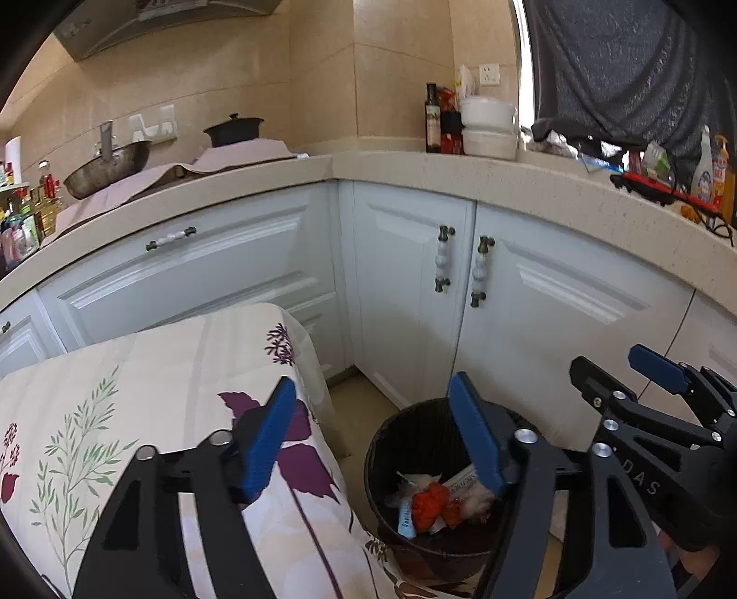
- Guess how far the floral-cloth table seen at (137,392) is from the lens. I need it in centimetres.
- 21.5 centimetres.
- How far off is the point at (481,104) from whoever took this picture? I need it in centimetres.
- 59.5 centimetres.
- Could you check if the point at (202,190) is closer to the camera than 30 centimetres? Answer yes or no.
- No.
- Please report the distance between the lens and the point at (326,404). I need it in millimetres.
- 513 millimetres.
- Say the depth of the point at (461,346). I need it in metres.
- 0.514 metres.
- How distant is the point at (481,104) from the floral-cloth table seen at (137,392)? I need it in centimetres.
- 94.4 centimetres.
